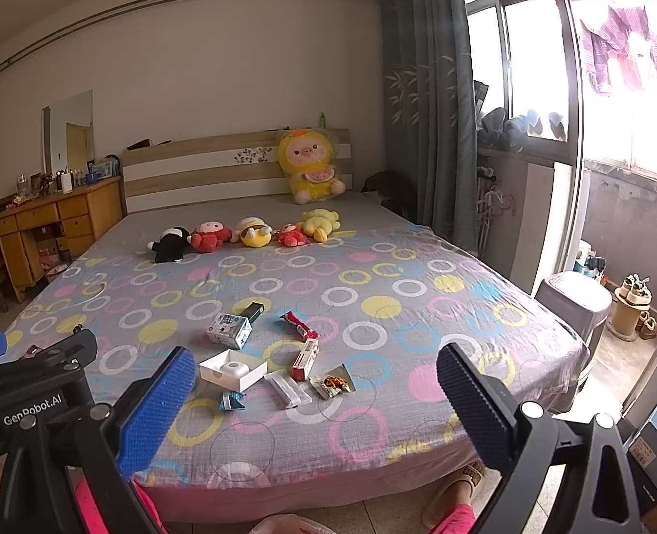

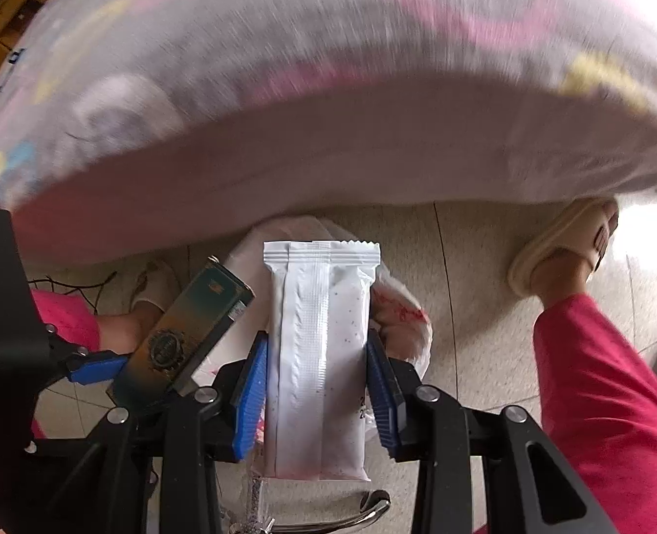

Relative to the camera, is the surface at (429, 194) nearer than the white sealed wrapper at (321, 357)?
no
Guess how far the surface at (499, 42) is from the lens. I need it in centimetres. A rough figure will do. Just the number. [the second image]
8
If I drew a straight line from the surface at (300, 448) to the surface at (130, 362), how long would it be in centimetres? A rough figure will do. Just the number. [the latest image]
12
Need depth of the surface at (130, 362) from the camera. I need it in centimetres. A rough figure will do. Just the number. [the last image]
15
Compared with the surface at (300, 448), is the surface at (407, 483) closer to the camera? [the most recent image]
no
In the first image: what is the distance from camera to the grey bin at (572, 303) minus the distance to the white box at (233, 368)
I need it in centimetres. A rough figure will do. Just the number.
24
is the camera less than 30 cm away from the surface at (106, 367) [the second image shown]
yes
